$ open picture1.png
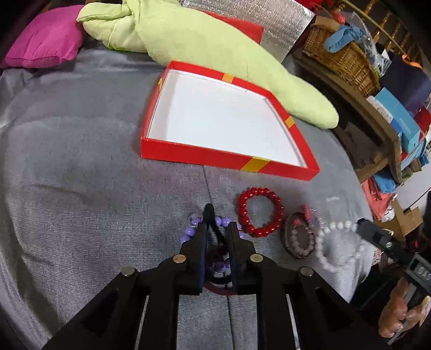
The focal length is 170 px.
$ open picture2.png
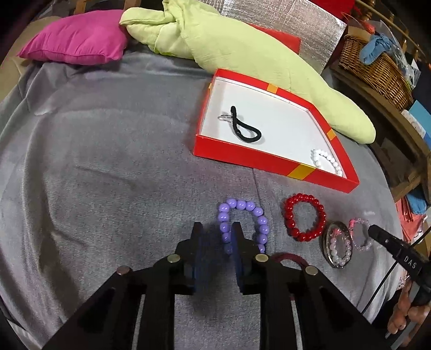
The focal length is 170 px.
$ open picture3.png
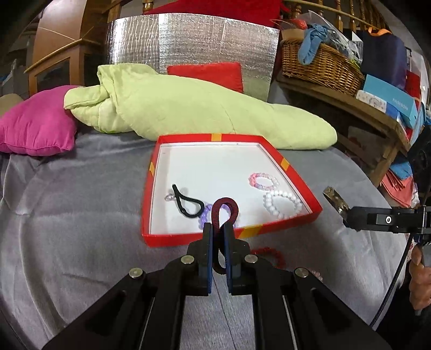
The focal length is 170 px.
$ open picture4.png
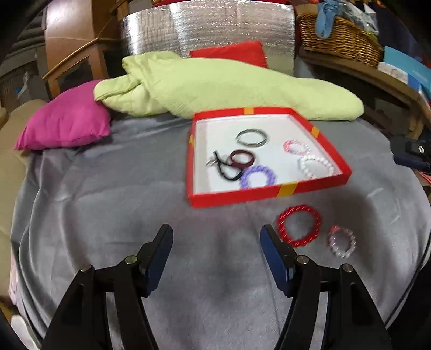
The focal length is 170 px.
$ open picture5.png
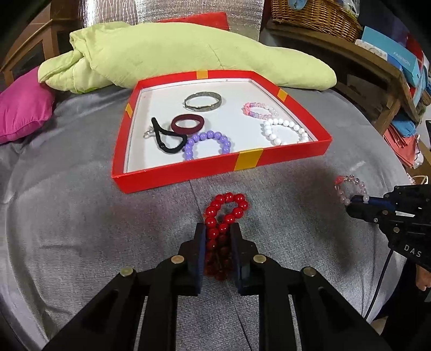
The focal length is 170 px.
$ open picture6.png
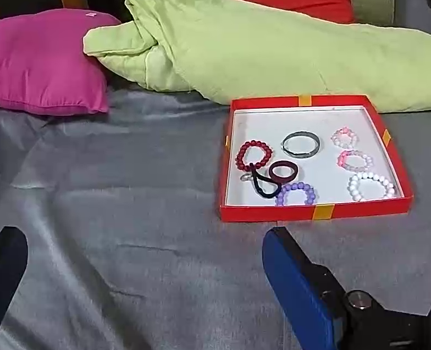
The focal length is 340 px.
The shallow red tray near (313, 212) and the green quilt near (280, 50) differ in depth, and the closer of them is the shallow red tray.
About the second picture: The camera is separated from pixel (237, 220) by 15 centimeters.
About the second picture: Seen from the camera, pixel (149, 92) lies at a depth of 25 centimeters.
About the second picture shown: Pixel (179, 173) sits 16 centimeters from the camera.
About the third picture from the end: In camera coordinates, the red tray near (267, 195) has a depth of 22 centimeters.
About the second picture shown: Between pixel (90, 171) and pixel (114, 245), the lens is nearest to pixel (114, 245).
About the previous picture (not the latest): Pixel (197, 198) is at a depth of 15 centimeters.
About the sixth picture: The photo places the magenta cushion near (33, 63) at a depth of 60 centimeters.
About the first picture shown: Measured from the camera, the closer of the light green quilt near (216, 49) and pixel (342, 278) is pixel (342, 278).
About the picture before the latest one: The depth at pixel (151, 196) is 16 centimeters.
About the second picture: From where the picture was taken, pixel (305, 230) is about 16 centimeters away.
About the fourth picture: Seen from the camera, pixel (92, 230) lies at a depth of 21 centimeters.
